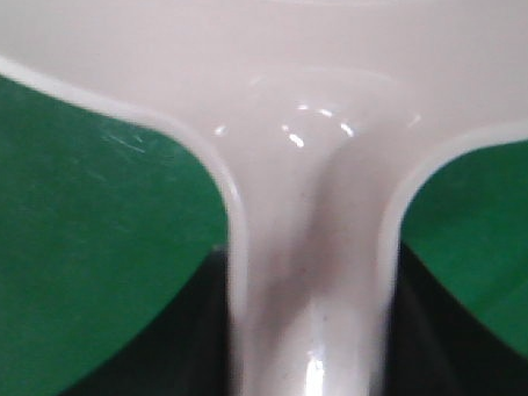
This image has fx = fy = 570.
Q: Going 3 inches along the direction the fingers point: short of the dustpan at (323, 37) still?
A: No.
Q: Would the tool's pointing direction hit within 1.2 inches of the dustpan at (323, 37)?
A: No.
